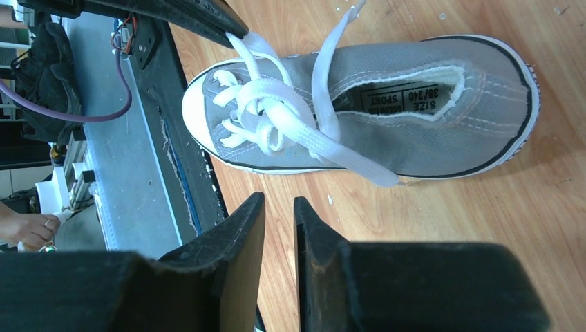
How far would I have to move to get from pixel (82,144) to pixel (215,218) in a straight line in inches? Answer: About 23.9 inches.
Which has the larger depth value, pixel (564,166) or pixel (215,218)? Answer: Pixel (215,218).
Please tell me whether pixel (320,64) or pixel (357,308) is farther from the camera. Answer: Pixel (320,64).
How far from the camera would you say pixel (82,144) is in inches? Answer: About 29.2 inches.
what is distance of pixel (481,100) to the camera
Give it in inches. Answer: About 3.8 inches.
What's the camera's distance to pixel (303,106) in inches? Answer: About 4.6 inches.
